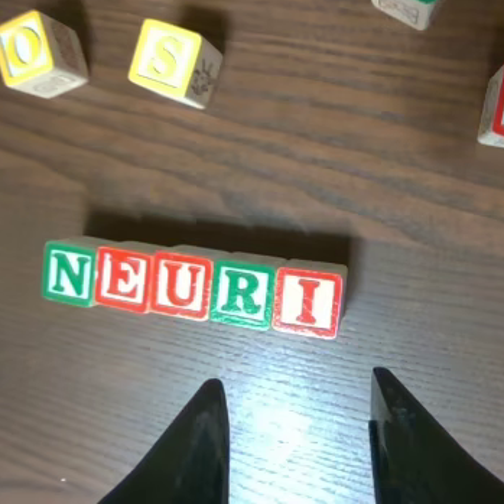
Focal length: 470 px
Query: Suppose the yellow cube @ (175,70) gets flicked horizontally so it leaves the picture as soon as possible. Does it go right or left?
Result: left
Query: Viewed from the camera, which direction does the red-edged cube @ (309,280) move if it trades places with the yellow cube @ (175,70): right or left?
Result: left
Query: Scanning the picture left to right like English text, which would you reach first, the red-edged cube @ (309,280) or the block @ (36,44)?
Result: the block
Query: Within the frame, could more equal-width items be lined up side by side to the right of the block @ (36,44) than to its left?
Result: yes
